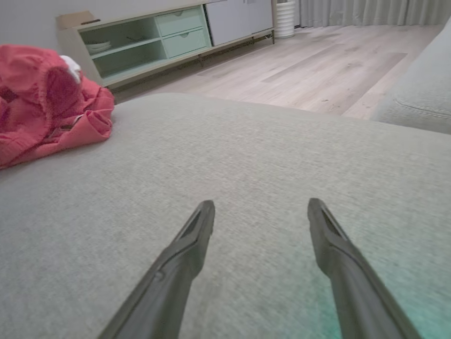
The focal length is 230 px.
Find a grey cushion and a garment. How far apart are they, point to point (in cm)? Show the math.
Grey cushion: at (439, 199), depth ~ 12.8 cm
Garment: at (30, 114), depth ~ 26.5 cm
Gap across the image ~ 38.5 cm
Depth gap = 26.5 - 12.8 = 13.7 cm
Distance = sqrt(gap across the image**2 + depth gap**2) = sqrt(38.5**2 + 13.7**2) = 40.9 cm
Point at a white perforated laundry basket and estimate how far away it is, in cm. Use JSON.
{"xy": [287, 24], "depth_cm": 276.3}
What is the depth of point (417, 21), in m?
2.552
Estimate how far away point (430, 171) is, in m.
0.149
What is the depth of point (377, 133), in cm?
20.3
